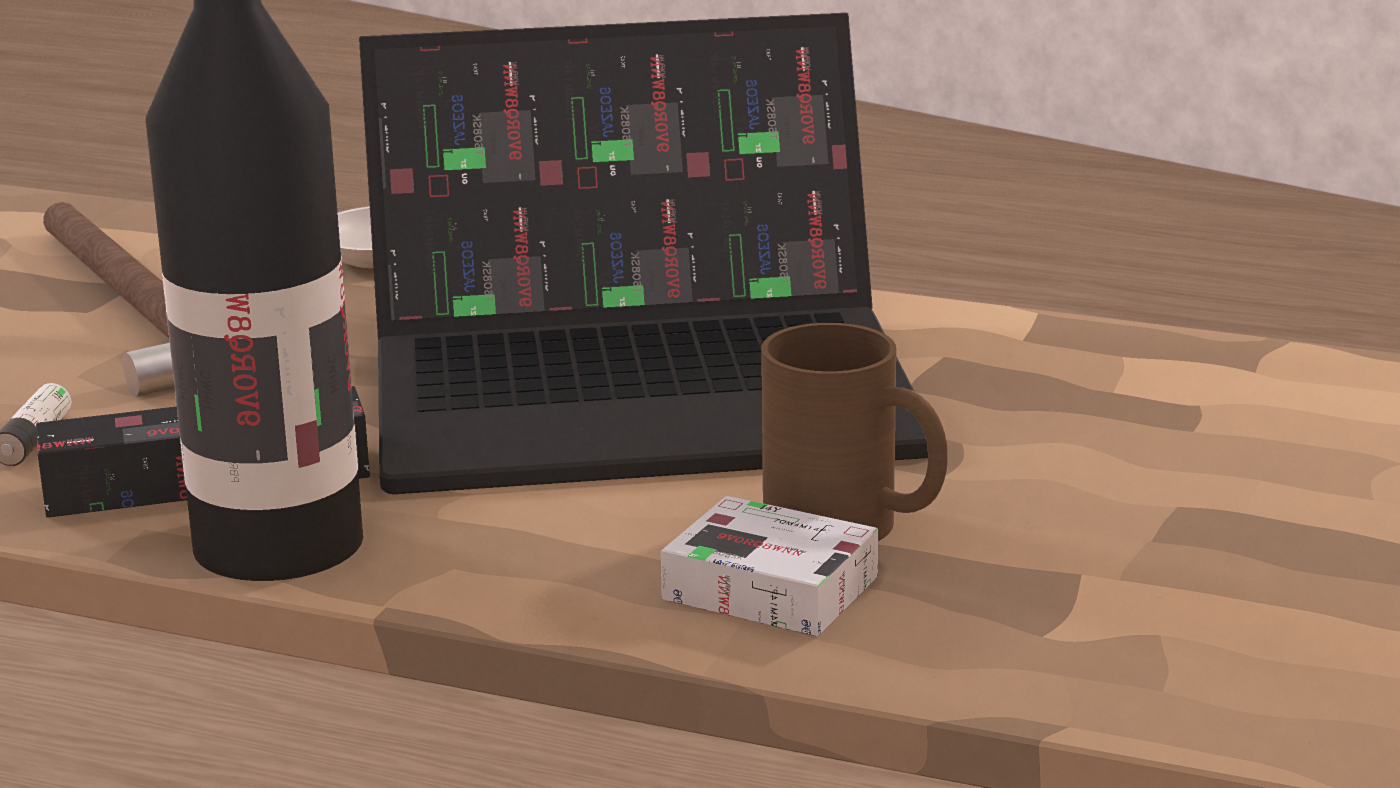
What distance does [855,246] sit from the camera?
1.563 meters

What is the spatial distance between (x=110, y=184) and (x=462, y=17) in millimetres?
1171

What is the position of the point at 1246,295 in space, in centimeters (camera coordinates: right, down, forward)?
(81.7, -14.7, 373.0)

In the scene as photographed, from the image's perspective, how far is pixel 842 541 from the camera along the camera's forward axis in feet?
4.021

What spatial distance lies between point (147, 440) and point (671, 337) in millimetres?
340

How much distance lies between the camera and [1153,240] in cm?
395.8

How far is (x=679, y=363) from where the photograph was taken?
1.478 m

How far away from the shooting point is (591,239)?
1.547m

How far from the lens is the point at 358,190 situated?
4.258 meters

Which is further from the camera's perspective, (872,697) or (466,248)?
(466,248)

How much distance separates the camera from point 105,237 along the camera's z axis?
166.5 cm

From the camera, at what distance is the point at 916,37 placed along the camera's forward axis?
4569 mm

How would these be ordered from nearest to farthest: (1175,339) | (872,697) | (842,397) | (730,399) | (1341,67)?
(872,697), (842,397), (730,399), (1175,339), (1341,67)

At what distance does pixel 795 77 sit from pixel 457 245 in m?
0.238

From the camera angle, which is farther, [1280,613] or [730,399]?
[730,399]

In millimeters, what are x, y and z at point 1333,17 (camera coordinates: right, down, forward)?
(1029, -612, 4051)

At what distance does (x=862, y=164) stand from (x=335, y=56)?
1.271 m
